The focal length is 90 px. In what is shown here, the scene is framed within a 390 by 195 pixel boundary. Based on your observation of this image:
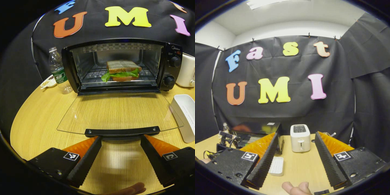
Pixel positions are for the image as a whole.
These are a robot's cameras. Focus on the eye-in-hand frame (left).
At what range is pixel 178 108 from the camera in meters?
0.133

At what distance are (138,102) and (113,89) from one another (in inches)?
3.51

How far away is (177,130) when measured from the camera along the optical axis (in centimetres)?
12.4

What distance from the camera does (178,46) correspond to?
0.352 feet

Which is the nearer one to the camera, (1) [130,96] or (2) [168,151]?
(2) [168,151]

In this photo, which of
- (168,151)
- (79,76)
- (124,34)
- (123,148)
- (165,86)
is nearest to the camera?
(168,151)

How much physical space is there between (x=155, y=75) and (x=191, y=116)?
178mm

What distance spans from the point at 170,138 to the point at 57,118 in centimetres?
31.8

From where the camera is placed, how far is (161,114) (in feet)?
0.570

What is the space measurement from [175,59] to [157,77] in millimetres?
87

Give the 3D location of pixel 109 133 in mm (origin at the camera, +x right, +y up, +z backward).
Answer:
(19, -74, -146)

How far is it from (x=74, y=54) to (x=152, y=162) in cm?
31.3

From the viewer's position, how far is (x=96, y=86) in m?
0.274

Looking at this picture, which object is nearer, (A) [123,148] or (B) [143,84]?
(A) [123,148]

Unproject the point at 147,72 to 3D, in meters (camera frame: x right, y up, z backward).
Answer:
(0.167, 0.102, -0.254)

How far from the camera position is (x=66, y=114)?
259 mm

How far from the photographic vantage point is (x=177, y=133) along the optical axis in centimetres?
12.0

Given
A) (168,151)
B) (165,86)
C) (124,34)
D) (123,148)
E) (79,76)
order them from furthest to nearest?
1. (124,34)
2. (79,76)
3. (165,86)
4. (123,148)
5. (168,151)

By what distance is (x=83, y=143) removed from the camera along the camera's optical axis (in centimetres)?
11.8

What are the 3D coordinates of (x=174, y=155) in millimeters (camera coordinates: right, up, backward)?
(69, -68, -40)

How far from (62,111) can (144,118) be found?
0.251 meters

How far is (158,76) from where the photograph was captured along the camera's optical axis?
7.56 inches
